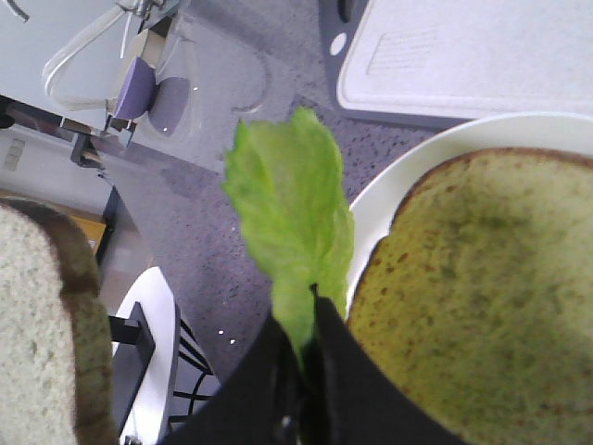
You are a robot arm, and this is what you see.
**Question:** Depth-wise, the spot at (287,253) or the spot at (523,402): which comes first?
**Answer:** The spot at (287,253)

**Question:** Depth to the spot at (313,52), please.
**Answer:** 0.362 m

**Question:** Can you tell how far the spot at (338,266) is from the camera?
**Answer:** 0.129 m

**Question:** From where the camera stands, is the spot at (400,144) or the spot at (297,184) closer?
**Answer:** The spot at (297,184)

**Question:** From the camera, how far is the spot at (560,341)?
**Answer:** 0.126 m

